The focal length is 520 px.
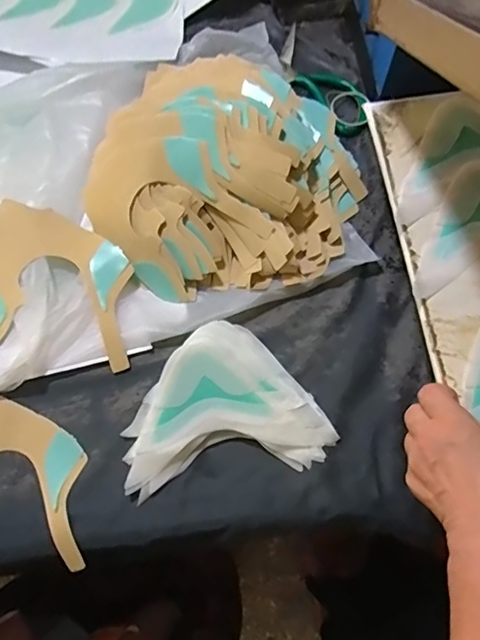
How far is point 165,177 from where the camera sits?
21.98 inches

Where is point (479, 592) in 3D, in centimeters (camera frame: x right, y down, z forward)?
(14.8, 16.8, 31.0)

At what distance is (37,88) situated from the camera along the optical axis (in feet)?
2.084

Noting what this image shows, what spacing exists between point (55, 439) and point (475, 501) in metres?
0.416

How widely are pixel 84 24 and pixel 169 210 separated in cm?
32.7

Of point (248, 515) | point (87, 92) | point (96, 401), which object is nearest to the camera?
point (248, 515)

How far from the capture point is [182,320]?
1.890 ft

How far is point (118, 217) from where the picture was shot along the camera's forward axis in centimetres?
57.6

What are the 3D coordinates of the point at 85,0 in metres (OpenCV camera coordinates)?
(-0.204, -0.423, 0.707)

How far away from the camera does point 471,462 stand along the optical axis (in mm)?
341

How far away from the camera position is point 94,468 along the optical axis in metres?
0.541

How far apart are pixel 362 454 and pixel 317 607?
2.583 ft

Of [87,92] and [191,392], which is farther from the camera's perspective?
[87,92]

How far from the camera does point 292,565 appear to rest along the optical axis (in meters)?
1.202

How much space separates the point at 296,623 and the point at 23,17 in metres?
1.251

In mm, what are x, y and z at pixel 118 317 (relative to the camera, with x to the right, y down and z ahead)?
(-134, -3, 576)

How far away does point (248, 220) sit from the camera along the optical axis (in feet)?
1.850

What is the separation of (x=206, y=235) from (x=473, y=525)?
392mm

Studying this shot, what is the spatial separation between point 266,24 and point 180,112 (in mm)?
234

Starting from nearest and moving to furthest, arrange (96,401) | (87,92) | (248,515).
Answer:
(248,515) < (96,401) < (87,92)

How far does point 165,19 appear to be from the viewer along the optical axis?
68.3 centimetres
